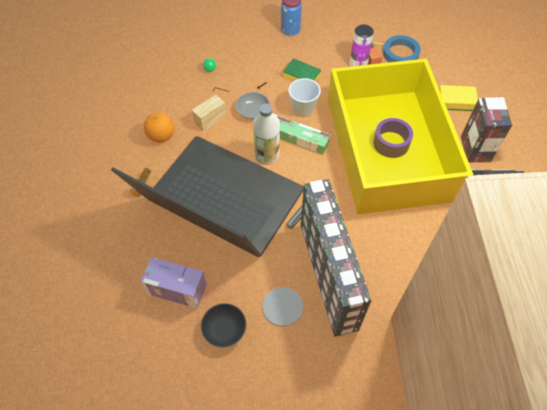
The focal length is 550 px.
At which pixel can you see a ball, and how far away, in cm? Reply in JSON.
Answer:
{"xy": [209, 65], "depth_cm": 157.0}

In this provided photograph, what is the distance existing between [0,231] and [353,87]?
98.2 cm

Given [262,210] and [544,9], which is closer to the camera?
[262,210]

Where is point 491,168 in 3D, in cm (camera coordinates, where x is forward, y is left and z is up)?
(142.3, -57.0, 9.5)

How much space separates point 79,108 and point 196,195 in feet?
1.501

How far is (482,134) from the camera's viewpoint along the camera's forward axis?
4.361ft

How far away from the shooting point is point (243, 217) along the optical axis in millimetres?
1334

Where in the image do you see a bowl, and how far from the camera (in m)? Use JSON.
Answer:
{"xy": [251, 104], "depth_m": 1.532}

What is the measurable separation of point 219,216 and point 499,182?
0.744 metres

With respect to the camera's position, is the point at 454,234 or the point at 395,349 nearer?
the point at 454,234

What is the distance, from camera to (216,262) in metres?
1.287

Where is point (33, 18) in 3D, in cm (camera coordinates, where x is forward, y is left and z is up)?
(172.5, 76.0, 59.1)

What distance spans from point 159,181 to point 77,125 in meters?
0.315

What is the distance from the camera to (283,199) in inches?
53.58

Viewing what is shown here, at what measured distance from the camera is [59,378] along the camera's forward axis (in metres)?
1.149

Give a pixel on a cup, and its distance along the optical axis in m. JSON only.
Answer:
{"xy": [304, 93], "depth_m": 1.519}

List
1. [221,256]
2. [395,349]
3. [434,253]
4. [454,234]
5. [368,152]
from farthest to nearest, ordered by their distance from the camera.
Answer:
[368,152] > [221,256] > [395,349] > [434,253] > [454,234]

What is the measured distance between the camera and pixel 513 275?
0.667 metres

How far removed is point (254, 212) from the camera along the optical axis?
134.3 cm

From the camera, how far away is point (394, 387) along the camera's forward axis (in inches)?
44.79
